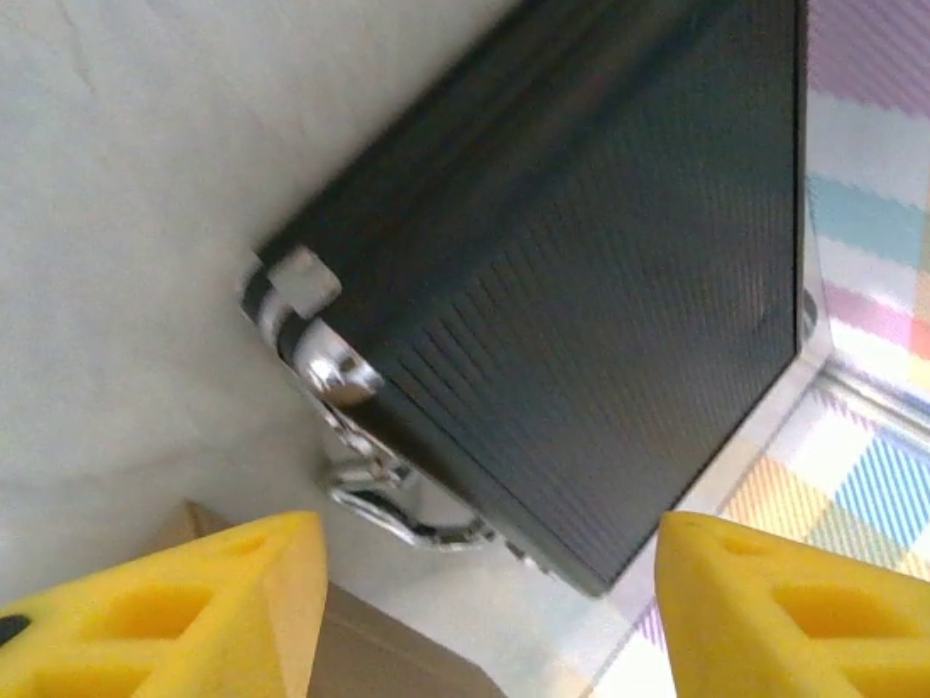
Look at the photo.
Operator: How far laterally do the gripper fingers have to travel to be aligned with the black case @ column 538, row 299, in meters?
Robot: Should be 0.015 m right.
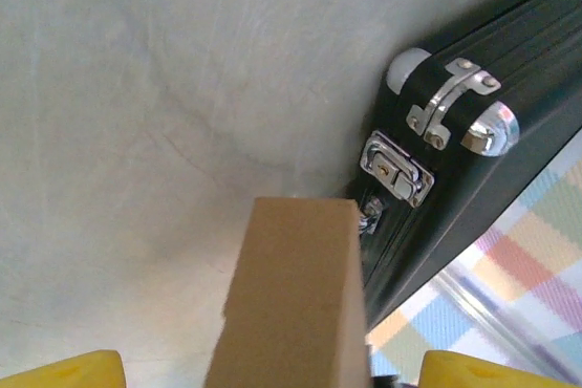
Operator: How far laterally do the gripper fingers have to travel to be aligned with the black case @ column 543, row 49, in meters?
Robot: Should be 0.121 m right.
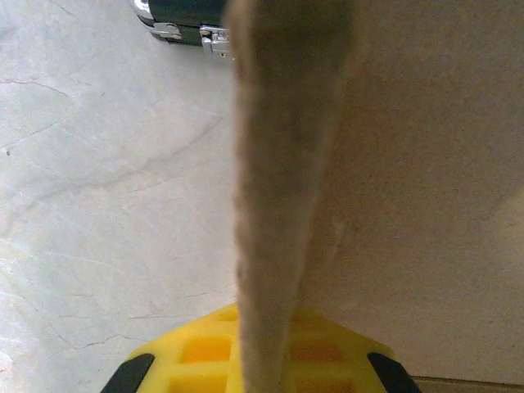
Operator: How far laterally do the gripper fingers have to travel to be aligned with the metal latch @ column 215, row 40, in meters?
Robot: Should be 0.025 m left.
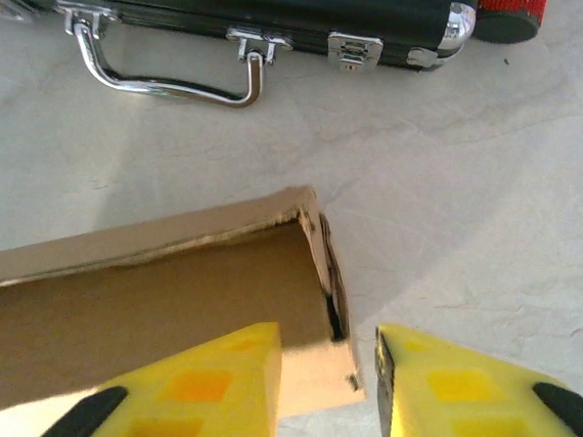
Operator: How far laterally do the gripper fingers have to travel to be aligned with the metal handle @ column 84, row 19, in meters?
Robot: Should be 0.129 m left.
